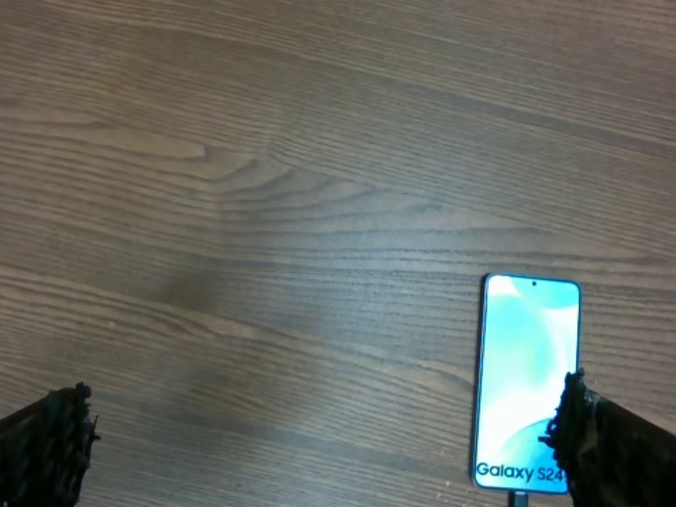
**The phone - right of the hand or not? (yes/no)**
Yes

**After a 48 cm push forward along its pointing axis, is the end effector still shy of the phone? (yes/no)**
No

